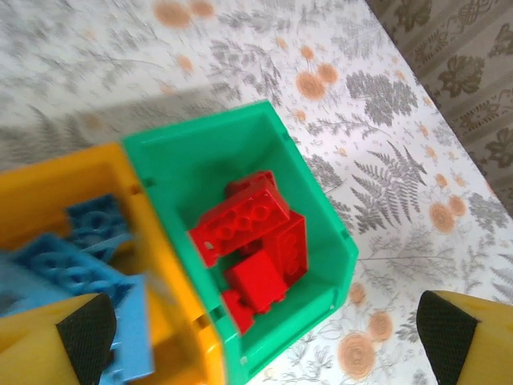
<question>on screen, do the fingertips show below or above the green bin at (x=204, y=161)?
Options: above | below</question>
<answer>below</answer>
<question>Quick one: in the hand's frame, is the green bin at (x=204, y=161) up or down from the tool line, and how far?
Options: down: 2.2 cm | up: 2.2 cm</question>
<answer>down: 2.2 cm</answer>
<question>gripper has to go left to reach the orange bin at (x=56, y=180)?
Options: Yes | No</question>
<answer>Yes</answer>
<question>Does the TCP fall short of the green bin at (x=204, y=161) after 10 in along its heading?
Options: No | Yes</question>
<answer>No</answer>
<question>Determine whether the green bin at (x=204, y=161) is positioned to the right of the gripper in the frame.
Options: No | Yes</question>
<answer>No</answer>
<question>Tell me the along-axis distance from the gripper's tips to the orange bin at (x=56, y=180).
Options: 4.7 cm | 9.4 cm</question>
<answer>9.4 cm</answer>
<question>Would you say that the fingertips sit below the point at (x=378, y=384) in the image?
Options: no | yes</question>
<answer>no</answer>
